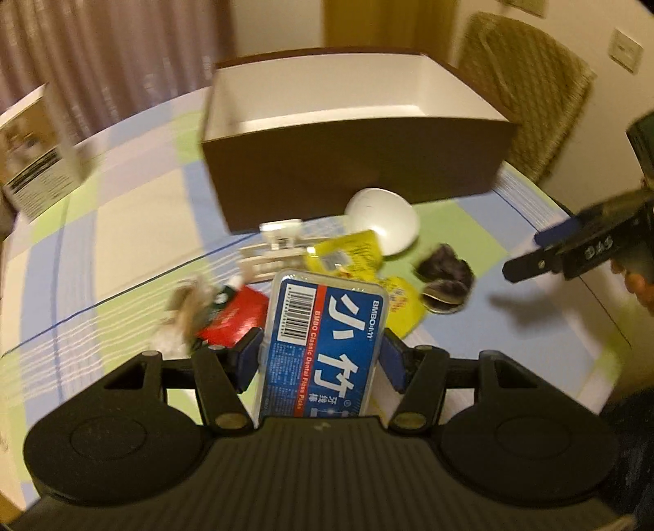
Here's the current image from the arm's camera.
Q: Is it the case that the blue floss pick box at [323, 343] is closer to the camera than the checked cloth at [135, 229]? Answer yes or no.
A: yes
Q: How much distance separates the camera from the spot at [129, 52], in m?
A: 0.931 m
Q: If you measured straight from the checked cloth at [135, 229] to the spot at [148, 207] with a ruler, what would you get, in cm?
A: 3.8 cm
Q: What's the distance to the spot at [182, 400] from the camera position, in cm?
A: 22.1 cm
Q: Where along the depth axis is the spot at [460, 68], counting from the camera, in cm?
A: 75.1 cm
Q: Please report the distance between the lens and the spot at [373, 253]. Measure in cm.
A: 28.7 cm
